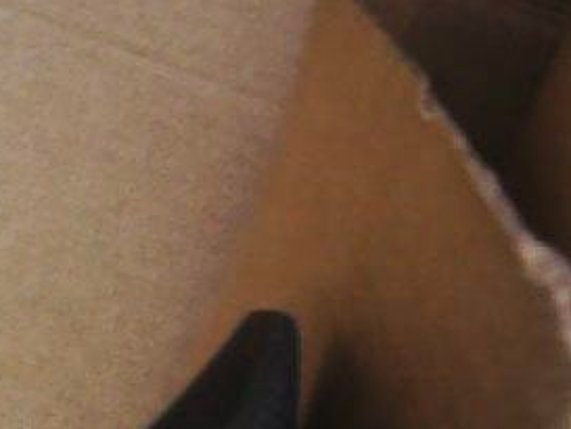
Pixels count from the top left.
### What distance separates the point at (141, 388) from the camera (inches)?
8

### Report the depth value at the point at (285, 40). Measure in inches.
8

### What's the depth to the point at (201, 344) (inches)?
8

